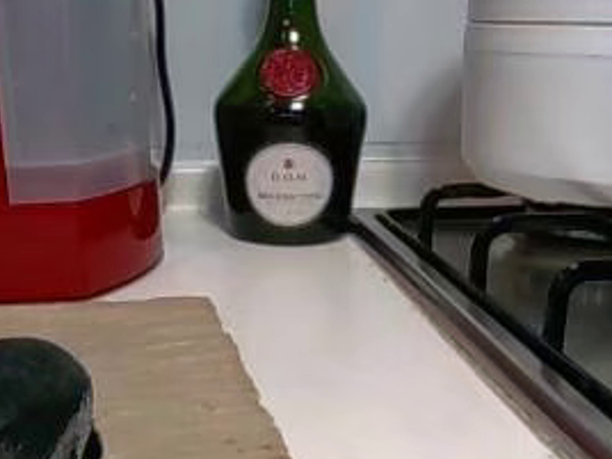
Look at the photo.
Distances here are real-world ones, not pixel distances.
From the spot at x=373, y=423 to the spot at x=501, y=211 it is 310 millimetres.
The spot at x=213, y=275 and the spot at x=487, y=355 differ in depth, and the closer of them is the spot at x=487, y=355.
The depth at the spot at x=179, y=288 is 513 millimetres.
The spot at x=213, y=275 lies at a distance from the spot at x=179, y=288 of about 33 millimetres.
